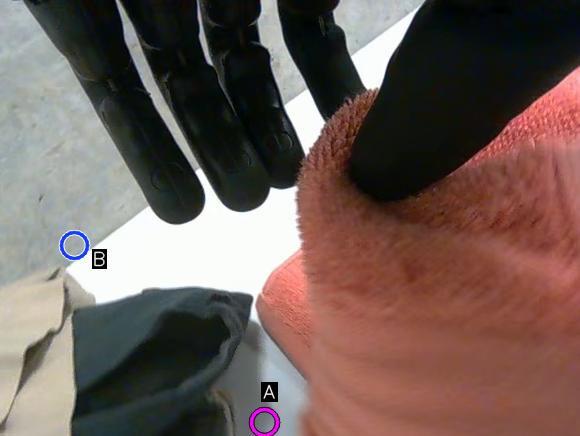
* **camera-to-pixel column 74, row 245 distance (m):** 0.630
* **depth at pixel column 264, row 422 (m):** 0.264
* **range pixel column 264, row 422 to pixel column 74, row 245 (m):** 0.479
